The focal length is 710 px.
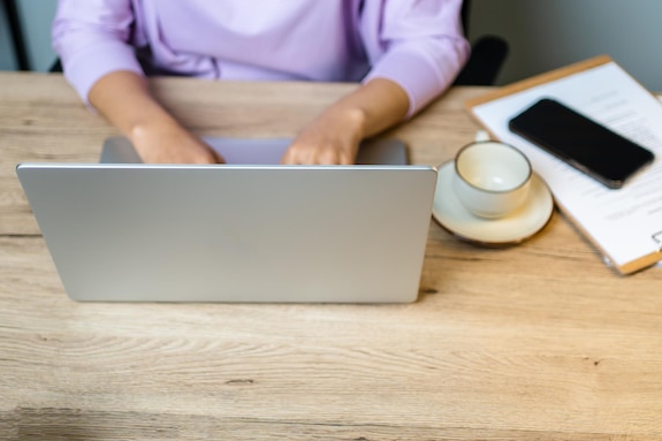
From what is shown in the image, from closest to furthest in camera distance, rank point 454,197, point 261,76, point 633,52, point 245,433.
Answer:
point 245,433 < point 454,197 < point 261,76 < point 633,52

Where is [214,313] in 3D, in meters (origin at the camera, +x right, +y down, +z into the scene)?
(-0.12, 0.10, 0.73)

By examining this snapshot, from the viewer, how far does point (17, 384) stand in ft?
2.20

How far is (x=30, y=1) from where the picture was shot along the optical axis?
6.13 ft

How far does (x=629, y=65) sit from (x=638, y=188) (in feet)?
3.93

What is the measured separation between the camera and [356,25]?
1154 mm

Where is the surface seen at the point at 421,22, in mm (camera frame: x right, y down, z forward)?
(135, -293, 1045)

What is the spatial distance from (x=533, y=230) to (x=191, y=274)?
15.2 inches

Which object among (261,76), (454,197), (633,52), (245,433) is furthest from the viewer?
(633,52)

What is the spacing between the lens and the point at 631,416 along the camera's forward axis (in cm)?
66

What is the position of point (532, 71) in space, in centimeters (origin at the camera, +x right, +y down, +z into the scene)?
(58, -43, 204)

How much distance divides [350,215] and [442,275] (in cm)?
18

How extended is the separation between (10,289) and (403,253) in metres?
0.42

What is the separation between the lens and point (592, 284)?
0.77 metres

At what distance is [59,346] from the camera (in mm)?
701

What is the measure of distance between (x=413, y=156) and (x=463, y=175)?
0.30 ft

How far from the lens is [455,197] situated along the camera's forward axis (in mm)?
844

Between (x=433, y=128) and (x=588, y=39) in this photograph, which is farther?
(x=588, y=39)

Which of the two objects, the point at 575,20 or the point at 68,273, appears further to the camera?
the point at 575,20

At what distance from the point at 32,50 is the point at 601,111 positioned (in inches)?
63.0

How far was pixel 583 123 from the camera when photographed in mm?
925

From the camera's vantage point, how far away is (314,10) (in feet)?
3.54

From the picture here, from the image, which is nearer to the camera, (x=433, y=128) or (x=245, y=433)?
(x=245, y=433)
